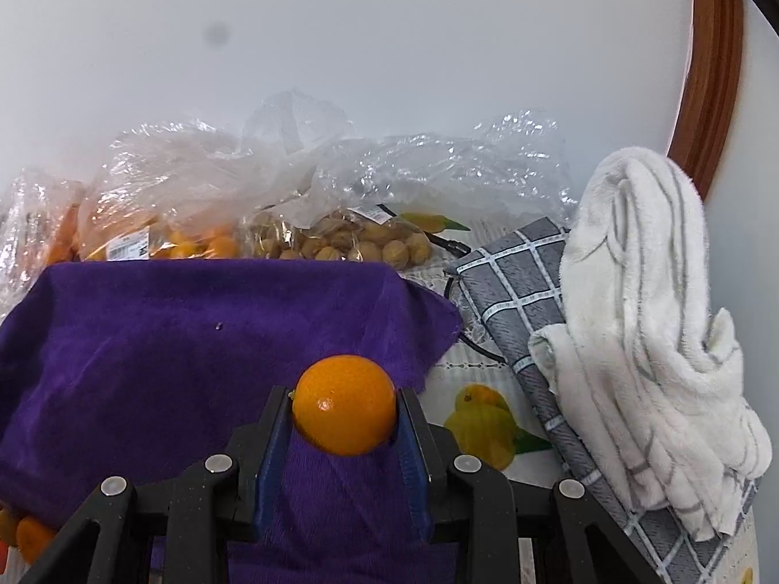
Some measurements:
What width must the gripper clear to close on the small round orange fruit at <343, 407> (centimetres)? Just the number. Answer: 3
